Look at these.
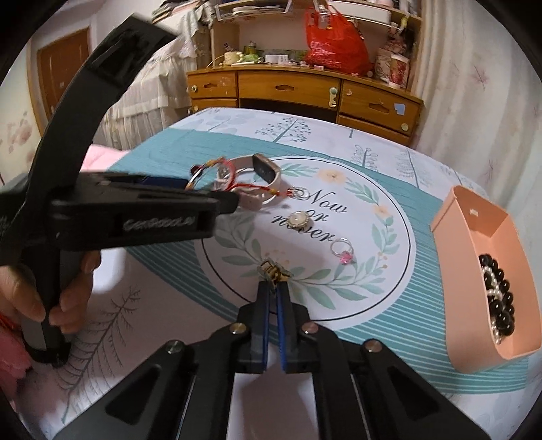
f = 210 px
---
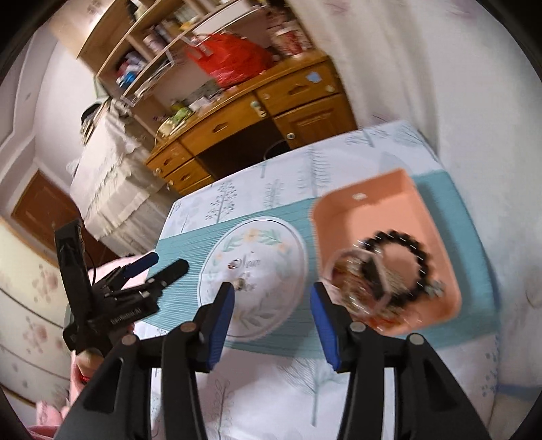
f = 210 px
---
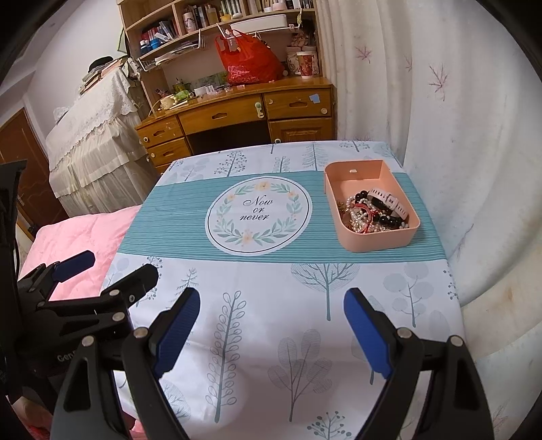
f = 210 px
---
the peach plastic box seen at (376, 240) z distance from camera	10.6 inches.
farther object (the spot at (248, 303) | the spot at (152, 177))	The spot at (152, 177).
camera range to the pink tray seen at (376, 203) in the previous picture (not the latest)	9.9 inches.
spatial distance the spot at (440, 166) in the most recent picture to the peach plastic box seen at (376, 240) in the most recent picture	7.4 inches.
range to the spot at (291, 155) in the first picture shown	9.9 inches.
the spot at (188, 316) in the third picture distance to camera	3.8 inches.
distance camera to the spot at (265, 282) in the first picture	4.7 inches.
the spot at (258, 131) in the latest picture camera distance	43.1 inches.
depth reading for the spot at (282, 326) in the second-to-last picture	9.4 inches.
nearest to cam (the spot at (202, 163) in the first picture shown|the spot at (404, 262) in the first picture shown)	The spot at (404, 262) in the first picture shown.
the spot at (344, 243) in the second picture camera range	9.8 inches.
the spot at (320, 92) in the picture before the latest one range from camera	27.9 inches.
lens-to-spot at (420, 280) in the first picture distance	5.3 inches.
